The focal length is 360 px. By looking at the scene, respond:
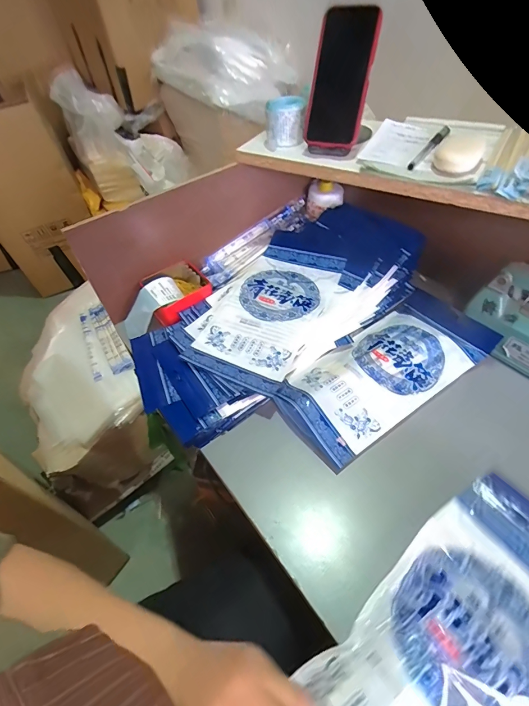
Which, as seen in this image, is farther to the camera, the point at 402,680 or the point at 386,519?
the point at 386,519

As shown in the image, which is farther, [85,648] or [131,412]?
[131,412]

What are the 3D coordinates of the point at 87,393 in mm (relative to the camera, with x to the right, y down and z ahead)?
(-399, 92, 807)

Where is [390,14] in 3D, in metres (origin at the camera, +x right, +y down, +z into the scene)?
(0.244, -0.659, 0.695)

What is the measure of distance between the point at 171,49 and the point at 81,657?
1365 mm

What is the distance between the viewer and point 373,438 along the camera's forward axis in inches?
17.44

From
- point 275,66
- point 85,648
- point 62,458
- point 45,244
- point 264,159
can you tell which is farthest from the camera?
point 45,244

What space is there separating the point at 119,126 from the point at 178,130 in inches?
9.51

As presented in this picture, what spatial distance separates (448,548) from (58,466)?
758 millimetres

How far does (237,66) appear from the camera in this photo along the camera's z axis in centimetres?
101.2

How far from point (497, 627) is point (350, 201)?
0.657 m

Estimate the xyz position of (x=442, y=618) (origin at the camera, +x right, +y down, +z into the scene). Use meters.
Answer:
(0.142, 0.212, 0.286)

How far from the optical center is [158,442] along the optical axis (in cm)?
90.9

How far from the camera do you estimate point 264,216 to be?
2.285 feet

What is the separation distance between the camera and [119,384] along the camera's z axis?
31.41 inches

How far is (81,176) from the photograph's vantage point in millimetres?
1771

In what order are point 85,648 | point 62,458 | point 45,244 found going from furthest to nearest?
point 45,244, point 62,458, point 85,648

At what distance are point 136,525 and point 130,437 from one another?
0.283 metres

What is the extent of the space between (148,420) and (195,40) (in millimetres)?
1028

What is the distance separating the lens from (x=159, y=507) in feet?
3.181

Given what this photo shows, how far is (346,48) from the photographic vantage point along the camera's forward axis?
0.468 meters

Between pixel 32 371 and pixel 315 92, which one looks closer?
pixel 315 92

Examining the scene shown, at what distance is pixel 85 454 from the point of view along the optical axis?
2.558ft
